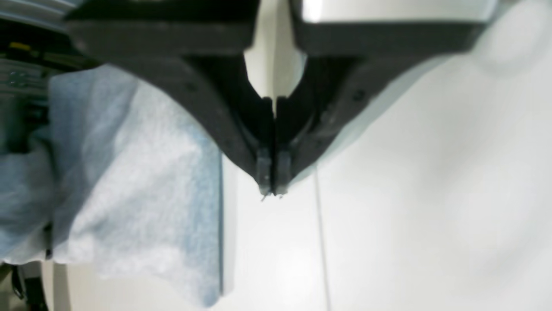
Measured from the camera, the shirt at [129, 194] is 146 millimeters away.
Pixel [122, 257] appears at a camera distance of 146 millimeters.
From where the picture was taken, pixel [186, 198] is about 125 millimeters away.
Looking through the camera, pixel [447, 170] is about 73 millimeters away.
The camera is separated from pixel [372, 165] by 83 millimeters.
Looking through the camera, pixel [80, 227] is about 168 millimeters away.
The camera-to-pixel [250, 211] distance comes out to 110 millimeters.
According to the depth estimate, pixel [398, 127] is 80 millimeters from the camera.
